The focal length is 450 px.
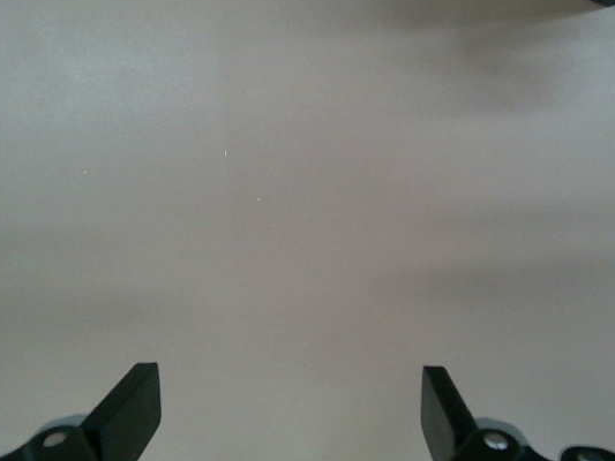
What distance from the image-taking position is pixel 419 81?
0.509 meters

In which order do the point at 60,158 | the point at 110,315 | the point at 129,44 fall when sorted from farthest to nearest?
the point at 110,315 > the point at 60,158 > the point at 129,44

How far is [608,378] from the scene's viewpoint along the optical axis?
589 mm

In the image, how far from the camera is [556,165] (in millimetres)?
526

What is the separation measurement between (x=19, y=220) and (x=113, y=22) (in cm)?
27.2

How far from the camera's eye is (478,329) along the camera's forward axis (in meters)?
0.579

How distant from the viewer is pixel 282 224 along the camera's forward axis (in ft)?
1.824

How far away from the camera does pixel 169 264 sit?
1.885 ft

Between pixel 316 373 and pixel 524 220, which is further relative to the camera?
pixel 316 373

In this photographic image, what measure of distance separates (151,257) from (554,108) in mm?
524

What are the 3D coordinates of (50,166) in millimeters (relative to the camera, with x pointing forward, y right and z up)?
(550, -313, 78)

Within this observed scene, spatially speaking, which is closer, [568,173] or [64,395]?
[568,173]

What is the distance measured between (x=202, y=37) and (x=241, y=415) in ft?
1.608

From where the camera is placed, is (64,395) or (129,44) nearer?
(129,44)

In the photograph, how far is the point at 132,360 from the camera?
609 millimetres

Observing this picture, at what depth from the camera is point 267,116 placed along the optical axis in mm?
526

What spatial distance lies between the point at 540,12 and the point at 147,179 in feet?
1.641

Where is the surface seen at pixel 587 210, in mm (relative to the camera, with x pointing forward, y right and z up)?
(537, 348, 25)

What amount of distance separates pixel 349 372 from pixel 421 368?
0.100 metres

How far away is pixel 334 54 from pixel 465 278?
1.049 ft

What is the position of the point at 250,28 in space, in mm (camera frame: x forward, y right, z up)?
(503, -64, 231)

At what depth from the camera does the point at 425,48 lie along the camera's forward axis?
1.640ft

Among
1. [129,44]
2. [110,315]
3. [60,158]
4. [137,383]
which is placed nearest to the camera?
[137,383]
